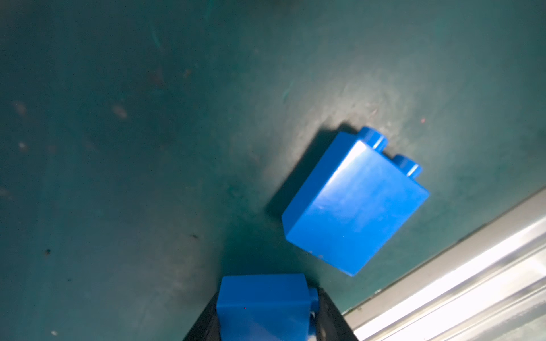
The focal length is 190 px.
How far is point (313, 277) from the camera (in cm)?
9.5
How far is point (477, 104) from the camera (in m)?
0.070
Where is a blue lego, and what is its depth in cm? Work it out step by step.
Position in the image: (359, 195)
Edges: (318, 257), (388, 157)
Size in the image = √((388 - 318)² + (257 - 157)²) = 122 px
Real size ≈ 4.1 cm
Depth = focal length · real size / size in the image = 190 · 4.1 / 122 = 6.4 cm
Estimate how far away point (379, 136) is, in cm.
6.0
